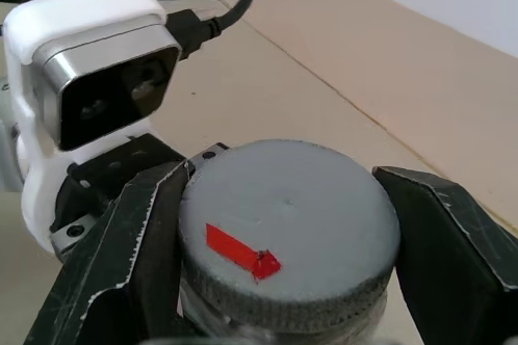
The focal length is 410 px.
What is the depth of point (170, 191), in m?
0.087
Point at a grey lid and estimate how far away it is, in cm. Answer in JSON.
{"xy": [296, 200], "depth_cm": 9.0}
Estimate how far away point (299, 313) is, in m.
0.072
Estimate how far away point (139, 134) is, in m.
0.172
